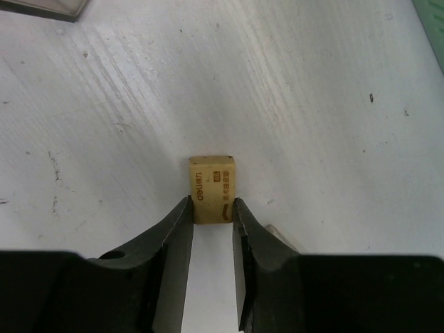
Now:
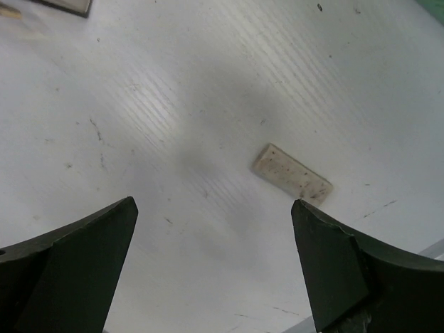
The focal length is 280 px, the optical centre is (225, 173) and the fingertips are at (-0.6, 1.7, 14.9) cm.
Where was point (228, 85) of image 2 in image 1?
[243, 154]
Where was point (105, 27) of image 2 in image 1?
[100, 41]
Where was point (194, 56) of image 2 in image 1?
[212, 111]
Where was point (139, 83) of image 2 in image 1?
[131, 125]
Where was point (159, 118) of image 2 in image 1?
[146, 172]
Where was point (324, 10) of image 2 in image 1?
[375, 102]
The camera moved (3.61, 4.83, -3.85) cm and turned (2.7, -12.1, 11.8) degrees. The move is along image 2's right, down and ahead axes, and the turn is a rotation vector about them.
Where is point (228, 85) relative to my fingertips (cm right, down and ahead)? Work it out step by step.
Same point in image 1: (243, 154)
Lens distortion: small
With the camera's turn undone = (243, 154) rotated by (-2.7, 12.1, -11.8) degrees = (300, 157)
Parallax in x = 300 − 228 = 72 px
Pixels from centre = 300 − 225 = 75 px
Depth = (focal length × move right − pixels from centre × move ahead) / parallax = (280 × 3.61 − 75 × (-3.85)) / 72 = (1010.8 − (-288.75)) / 72 = 1299.55 / 72 = 18.0 cm
Right of the camera = (x − centre x) × depth / focal length = (228 − 225) × 18.0 / 280 = 0.2 cm
Down from the camera = (y − centre y) × depth / focal length = (85 − 173) × 18.0 / 280 = -5.7 cm
Offset = (right, down, depth) − fingertips = (0.2, -5.7, 18.0) − (-0.6, 1.7, 14.9) = (0.8, -7.4, 3.1) cm
Would closing now pinch that exact spot? no
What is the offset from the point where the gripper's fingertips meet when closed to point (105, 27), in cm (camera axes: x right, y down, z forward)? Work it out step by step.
Same point in image 1: (100, 41)
Lens distortion: small
With the camera's turn undone = (100, 41) rotated by (-2.7, 12.1, -11.8) degrees = (147, 86)
Parallax in y = 86 − 27 = 59 px
Pixels from centre = 86 − 173 = -87 px
Depth = (focal length × move down − pixels from centre × move ahead) / parallax = (280 × 4.83 − (-87) × (-3.85)) / 59 = (1352.4 − 334.95) / 59 = 1017.45 / 59 = 17.2 cm
Right of the camera ≈ -7.5 cm
Down from the camera ≈ -9.1 cm
Offset = (right, down, depth) − fingertips = (-7.5, -9.1, 17.2) − (-0.6, 1.7, 14.9) = (-6.9, -10.8, 2.3) cm
Would closing now pinch that exact spot? no
